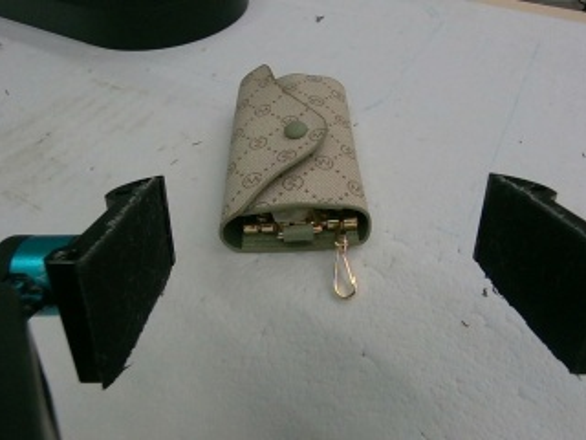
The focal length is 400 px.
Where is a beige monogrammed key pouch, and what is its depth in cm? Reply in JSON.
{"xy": [293, 204], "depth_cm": 15.6}
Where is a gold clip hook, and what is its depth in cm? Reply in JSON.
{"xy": [339, 242], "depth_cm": 16.7}
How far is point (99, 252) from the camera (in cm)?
7.3
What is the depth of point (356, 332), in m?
0.15
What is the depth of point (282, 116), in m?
0.18
